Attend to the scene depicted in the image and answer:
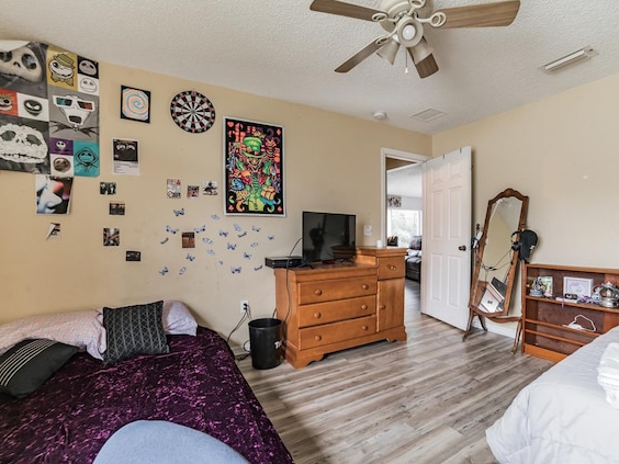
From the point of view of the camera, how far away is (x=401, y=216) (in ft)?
30.2

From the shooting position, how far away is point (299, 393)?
2108 mm

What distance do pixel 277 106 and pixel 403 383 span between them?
2.80 meters

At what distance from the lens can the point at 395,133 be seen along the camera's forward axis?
3704mm

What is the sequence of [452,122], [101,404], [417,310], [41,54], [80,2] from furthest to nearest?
[417,310] → [452,122] → [41,54] → [80,2] → [101,404]

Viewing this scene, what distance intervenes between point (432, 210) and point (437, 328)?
154 cm

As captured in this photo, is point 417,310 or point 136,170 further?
point 417,310

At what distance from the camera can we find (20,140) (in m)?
2.06

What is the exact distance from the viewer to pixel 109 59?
229cm

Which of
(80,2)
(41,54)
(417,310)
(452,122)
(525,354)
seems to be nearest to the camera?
(80,2)

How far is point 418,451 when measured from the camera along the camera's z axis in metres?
1.52

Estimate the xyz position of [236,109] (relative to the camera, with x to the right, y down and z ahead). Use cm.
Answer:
(-70, -118, 276)

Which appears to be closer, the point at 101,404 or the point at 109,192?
the point at 101,404

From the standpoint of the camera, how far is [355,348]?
9.45 feet

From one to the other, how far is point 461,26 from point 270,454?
7.04ft

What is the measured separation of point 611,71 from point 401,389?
320 cm

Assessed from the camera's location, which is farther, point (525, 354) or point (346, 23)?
point (525, 354)

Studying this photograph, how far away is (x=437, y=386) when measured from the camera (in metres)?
2.15

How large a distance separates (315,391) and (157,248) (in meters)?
1.74

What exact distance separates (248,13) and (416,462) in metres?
2.72

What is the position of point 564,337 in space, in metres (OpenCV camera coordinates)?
(2.45, 1.01, 2.63)

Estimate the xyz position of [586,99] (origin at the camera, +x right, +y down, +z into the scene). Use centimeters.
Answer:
(259, -124, 255)

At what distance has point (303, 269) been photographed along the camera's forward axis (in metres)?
2.62
